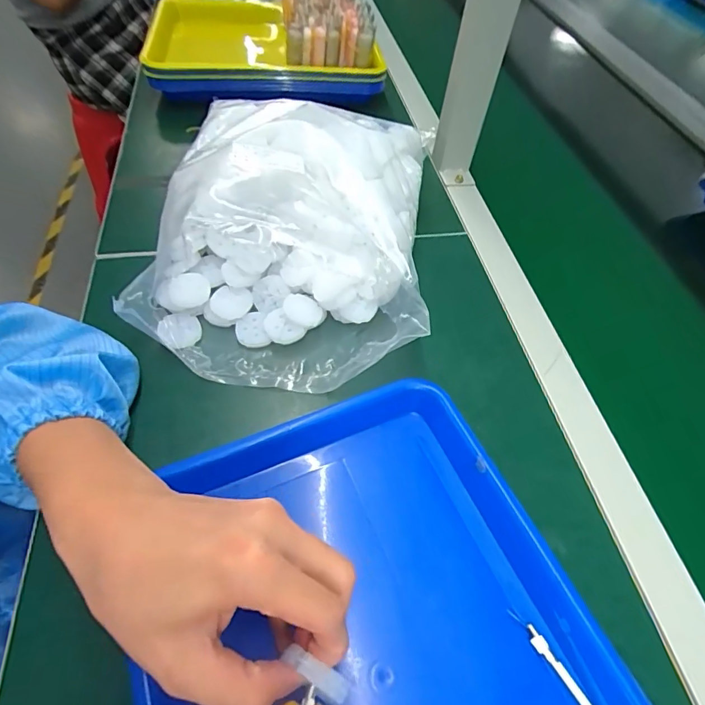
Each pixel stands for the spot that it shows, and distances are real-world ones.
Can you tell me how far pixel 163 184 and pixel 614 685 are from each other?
2.004 ft

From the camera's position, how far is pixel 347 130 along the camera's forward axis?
0.448 m

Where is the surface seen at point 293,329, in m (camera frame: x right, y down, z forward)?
(-0.052, -0.020, 0.384)

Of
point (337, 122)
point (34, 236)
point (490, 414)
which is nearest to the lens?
point (490, 414)

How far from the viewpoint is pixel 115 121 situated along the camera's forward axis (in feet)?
3.747

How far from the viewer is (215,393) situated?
0.363m

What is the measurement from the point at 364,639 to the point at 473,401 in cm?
19.2

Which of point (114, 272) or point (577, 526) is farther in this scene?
point (114, 272)

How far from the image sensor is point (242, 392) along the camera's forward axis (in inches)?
14.40

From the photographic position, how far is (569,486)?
1.067ft

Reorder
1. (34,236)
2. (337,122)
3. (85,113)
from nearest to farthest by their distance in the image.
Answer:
1. (337,122)
2. (85,113)
3. (34,236)

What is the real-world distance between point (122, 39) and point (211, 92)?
64.1 centimetres

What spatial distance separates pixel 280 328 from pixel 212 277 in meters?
0.091

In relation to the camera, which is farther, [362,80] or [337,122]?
[362,80]

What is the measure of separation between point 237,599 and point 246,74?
66.2cm

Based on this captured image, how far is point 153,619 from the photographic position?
0.616 ft

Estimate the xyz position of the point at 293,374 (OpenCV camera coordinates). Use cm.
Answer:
(-5.0, 1.8, 37.1)

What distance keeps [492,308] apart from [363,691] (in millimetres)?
320

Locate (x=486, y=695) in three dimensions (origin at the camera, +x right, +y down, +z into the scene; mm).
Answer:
(78, 199, 253)

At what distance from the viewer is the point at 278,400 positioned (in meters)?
0.361

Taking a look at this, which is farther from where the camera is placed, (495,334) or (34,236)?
(34,236)

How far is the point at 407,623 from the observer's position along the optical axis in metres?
0.272

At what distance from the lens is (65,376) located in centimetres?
29.1
